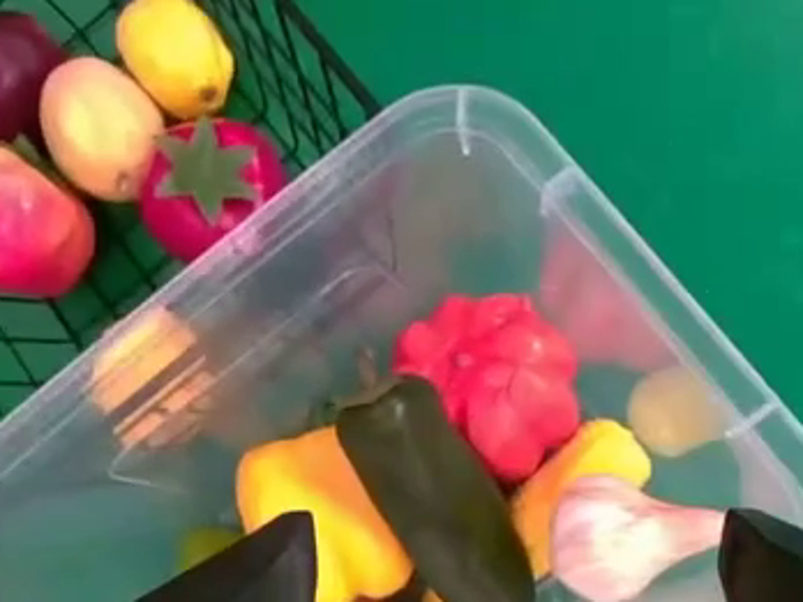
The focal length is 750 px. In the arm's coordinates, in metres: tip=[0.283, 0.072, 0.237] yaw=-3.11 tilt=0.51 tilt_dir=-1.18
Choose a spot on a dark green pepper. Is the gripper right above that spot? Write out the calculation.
Dark green pepper: pixel (446, 510)
Where the gripper would land: (579, 515)
Error right in the picture ≈ -0.042 m
Error up in the picture ≈ 0.002 m
Picture right, in the arm's axes = (cos(yaw), sin(yaw)) = (cos(-3.11), sin(-3.11)) = (-1.000, -0.032)
Picture up, in the arm's axes = (-sin(yaw), cos(yaw)) = (0.032, -1.000)
Move = error right · picture right + error up · picture up = -0.042 · (-1.000, -0.032) + 0.002 · (0.032, -1.000) = (0.042, -0.001) m
Goal = tip + move = (0.283, 0.072) + (0.042, -0.001) = (0.325, 0.071) m
Distance to move = √(0.042² + (-0.001)²) = 0.042 m
Lined up (within 0.02 m)? 0.042 ≥ 0.02, so no
